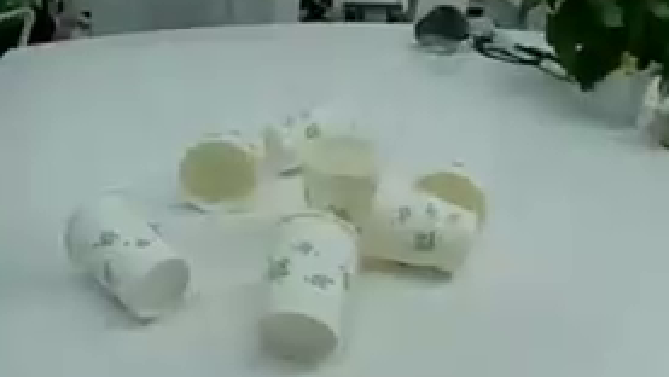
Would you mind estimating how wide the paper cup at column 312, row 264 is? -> approx. 51 millimetres
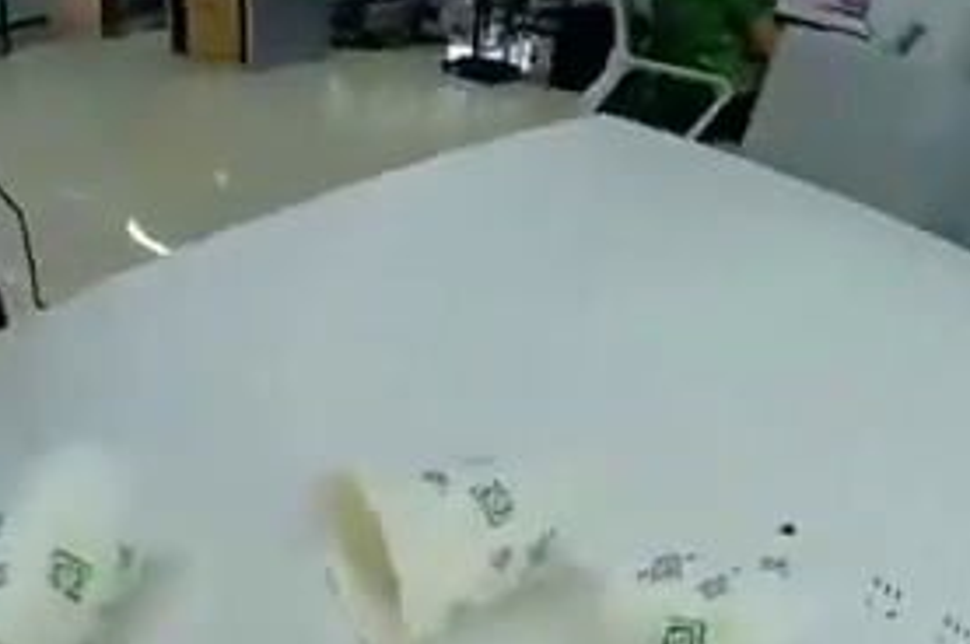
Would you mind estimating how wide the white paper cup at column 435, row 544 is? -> approx. 56 millimetres
